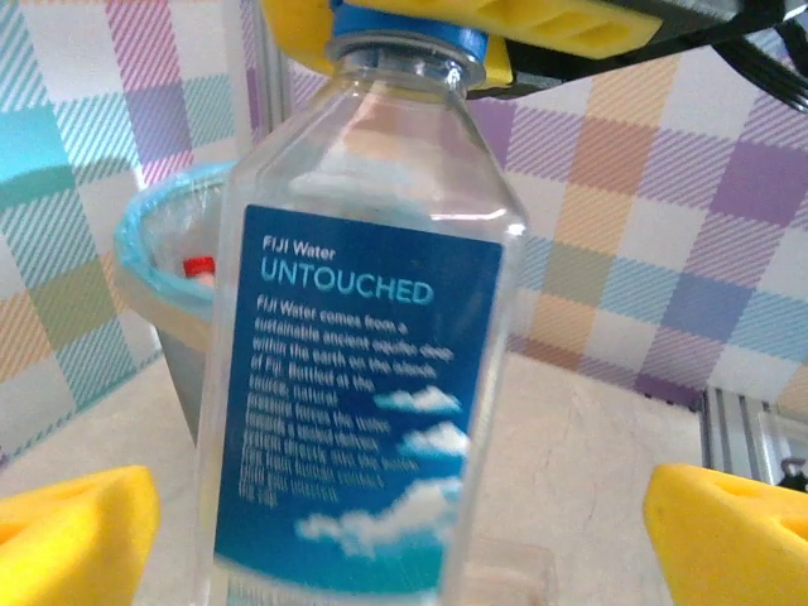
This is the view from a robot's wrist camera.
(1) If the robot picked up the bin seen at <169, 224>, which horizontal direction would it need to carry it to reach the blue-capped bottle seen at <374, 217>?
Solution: right
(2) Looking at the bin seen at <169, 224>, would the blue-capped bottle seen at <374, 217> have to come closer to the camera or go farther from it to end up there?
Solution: farther
